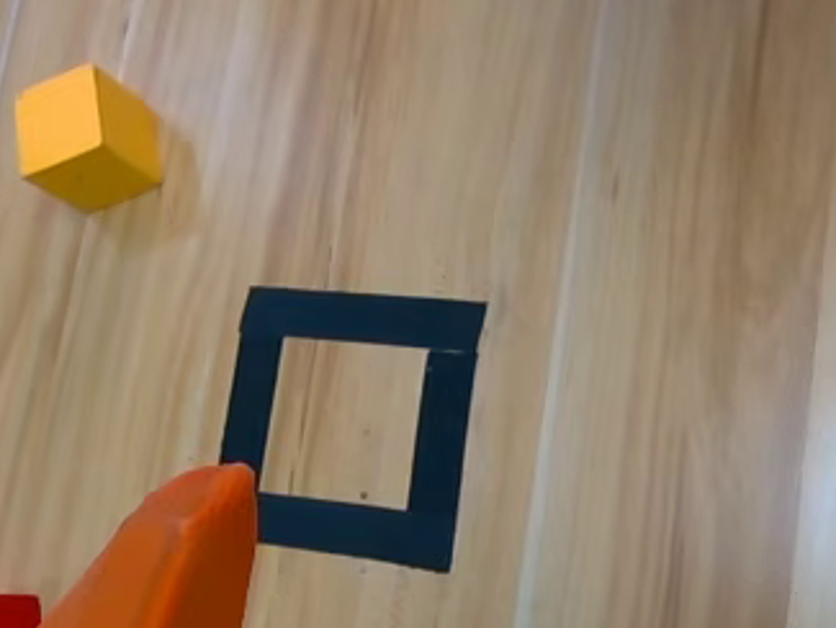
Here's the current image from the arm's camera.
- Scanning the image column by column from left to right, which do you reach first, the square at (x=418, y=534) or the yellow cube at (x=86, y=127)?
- The yellow cube.
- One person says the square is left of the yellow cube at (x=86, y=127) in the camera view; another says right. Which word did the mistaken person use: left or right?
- Left.
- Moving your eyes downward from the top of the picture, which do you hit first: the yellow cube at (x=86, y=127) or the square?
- The yellow cube.
